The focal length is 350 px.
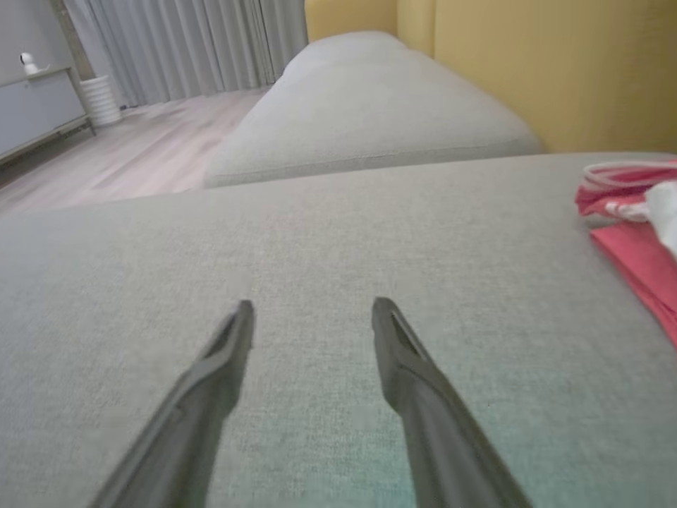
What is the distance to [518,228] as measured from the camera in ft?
0.815

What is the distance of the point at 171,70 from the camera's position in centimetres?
334.2

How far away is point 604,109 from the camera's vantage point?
48.7 centimetres

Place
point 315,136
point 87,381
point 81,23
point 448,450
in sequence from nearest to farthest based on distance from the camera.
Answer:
point 448,450 → point 87,381 → point 315,136 → point 81,23

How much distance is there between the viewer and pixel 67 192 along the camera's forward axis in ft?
5.261

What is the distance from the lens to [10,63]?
87.81 inches

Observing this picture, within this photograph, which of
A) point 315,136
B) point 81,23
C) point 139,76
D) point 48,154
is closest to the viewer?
point 315,136

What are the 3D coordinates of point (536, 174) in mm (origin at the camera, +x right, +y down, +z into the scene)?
(175, -70, 329)

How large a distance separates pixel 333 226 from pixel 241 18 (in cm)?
360.3

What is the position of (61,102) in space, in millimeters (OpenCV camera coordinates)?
(-1912, -1053, 2278)

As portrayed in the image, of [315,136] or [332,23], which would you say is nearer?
[315,136]

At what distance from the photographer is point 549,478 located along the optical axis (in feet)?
0.402

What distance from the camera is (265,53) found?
10.681 feet

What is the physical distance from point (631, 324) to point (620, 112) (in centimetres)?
42.8

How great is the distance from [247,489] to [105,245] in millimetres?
255

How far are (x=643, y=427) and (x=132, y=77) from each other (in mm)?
4293

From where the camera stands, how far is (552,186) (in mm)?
303

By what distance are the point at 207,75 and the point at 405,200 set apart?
146.63 inches

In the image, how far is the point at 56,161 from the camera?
2112mm

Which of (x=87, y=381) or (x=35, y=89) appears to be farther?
(x=35, y=89)

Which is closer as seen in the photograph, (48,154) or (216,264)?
(216,264)

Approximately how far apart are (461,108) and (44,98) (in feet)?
8.985

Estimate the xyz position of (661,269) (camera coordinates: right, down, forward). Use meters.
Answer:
(0.160, 0.008, 0.181)
